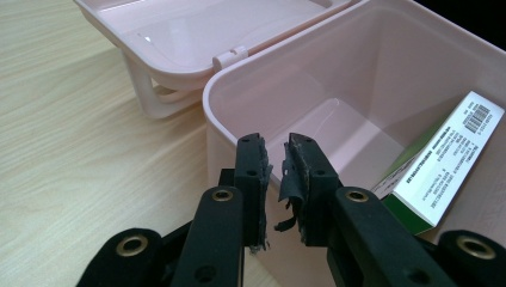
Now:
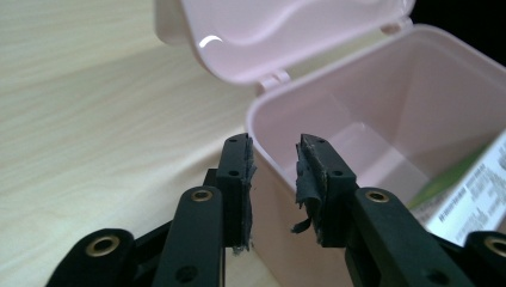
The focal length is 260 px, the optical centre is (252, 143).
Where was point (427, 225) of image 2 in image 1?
[395, 189]
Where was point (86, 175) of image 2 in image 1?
[58, 168]
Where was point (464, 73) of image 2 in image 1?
[429, 40]
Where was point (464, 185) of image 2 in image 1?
[431, 148]
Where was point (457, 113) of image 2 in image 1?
[425, 80]
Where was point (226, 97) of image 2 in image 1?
hidden
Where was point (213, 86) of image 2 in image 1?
hidden
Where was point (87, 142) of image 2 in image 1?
[57, 135]
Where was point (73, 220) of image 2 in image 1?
[47, 214]
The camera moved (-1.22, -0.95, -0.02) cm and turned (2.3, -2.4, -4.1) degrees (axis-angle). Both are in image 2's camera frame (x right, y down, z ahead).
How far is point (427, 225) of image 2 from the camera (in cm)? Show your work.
Same point in image 1: (395, 189)
Lens distortion: small
With the camera's turn undone = (395, 189) rotated by (-2.3, 2.4, 4.1) degrees = (407, 212)
Disparity in x = 407 - 427 = -20 px
Pixels from centre = 407 - 252 = 155 px
Depth = (focal length * move right - pixels from centre * move ahead) / disparity = (260 * (-1.22) - 155 * (-0.02)) / (-20) = (-317.2 - (-3.1)) / (-20) = -314.1 / (-20) = 15.7 cm
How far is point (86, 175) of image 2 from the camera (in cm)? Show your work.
Same point in image 1: (58, 168)
Lens distortion: small
With the camera's turn undone = (58, 168) rotated by (-2.3, 2.4, 4.1) degrees = (72, 164)
Disparity in x = 72 - 86 = -14 px
Pixels from centre = 72 - 252 = -180 px
Depth = (focal length * move right - pixels from centre * move ahead) / disparity = (260 * (-1.22) - (-180) * (-0.02)) / (-14) = (-317.2 - 3.6) / (-14) = -320.8 / (-14) = 22.9 cm
